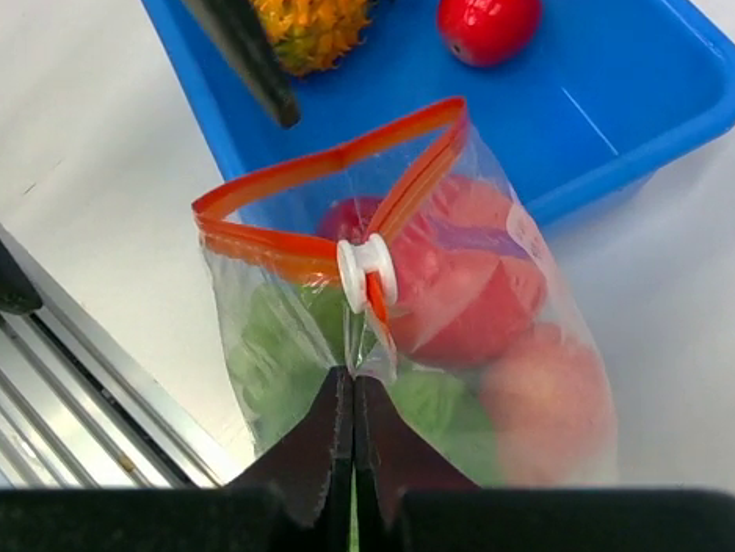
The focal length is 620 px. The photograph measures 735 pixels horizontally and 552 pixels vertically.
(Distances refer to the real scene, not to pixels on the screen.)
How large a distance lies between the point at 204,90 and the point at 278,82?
1.084ft

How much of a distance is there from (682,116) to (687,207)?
0.280 ft

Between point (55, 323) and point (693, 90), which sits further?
point (55, 323)

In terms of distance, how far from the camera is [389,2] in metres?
0.572

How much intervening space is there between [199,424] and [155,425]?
37mm

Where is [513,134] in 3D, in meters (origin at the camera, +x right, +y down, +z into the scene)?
(0.119, -0.116, 0.509)

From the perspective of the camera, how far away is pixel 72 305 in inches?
20.53

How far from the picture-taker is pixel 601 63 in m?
0.464

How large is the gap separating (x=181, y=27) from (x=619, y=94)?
1.074 feet

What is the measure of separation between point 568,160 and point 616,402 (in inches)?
7.56

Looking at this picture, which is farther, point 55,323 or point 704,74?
point 55,323

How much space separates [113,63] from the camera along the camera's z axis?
615mm

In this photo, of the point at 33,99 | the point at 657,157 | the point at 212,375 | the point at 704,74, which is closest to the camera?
the point at 657,157

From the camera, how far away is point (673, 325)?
43.4 cm

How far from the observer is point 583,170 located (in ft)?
1.592

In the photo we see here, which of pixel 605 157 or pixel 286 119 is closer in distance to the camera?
pixel 286 119

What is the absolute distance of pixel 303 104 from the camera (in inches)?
21.74

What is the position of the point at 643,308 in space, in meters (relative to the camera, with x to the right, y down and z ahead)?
(0.198, 0.023, 0.442)

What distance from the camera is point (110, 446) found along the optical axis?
0.469 m

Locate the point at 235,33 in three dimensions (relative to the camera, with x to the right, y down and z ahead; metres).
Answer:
(-0.023, -0.043, 0.110)

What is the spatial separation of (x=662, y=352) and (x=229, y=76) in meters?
0.399

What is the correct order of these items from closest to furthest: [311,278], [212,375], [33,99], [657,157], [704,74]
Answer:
[311,278] → [657,157] → [704,74] → [212,375] → [33,99]

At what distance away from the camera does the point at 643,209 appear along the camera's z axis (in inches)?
18.47
